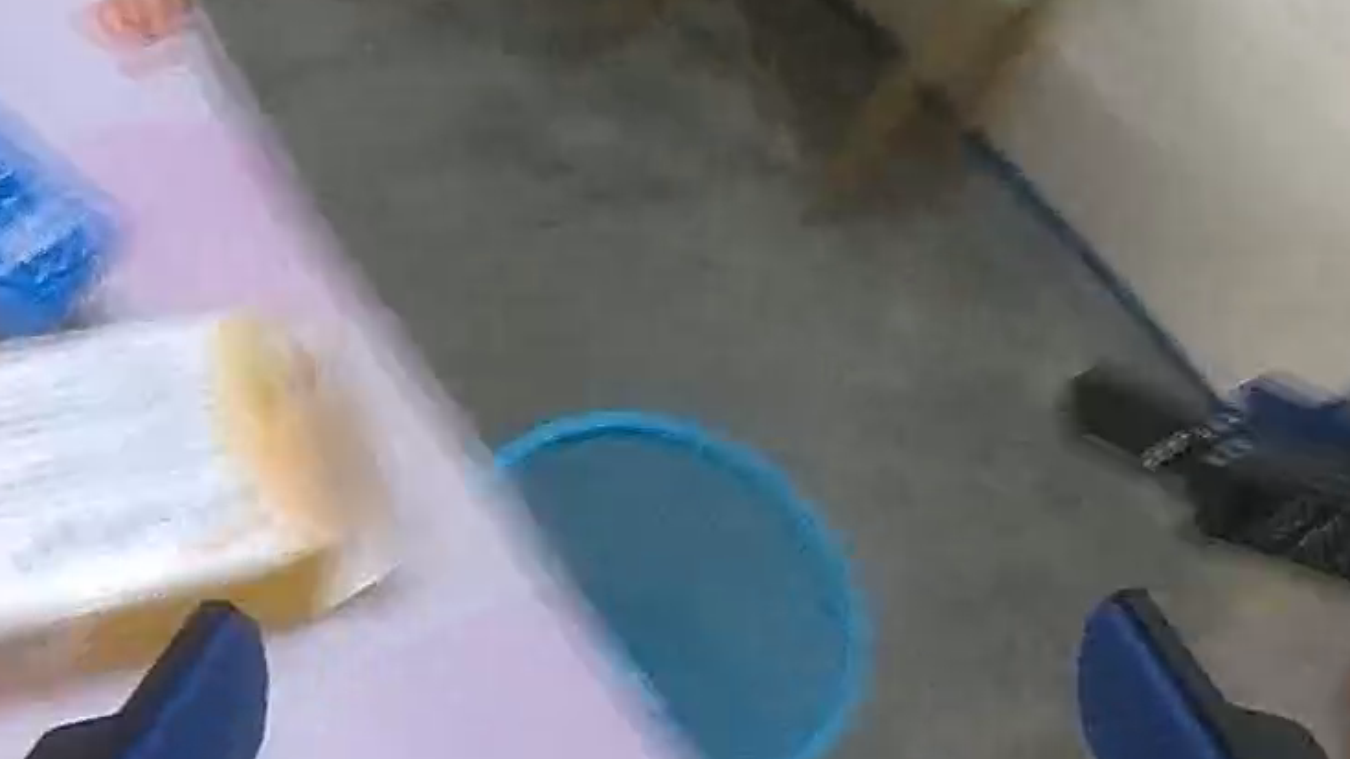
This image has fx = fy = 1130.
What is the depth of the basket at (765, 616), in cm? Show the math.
Real size ~ 24.9 cm
Opposite edges: (607, 412), (827, 755)
Size in pixels = sqrt((827 - 607)**2 + (755 - 412)**2) = 407 px
Distance from the camera = focal length * real size / size in pixels = 1130 * 24.9 / 407 = 69.1 cm
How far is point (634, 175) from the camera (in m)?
1.237
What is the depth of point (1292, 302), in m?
1.340
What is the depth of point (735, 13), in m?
1.587
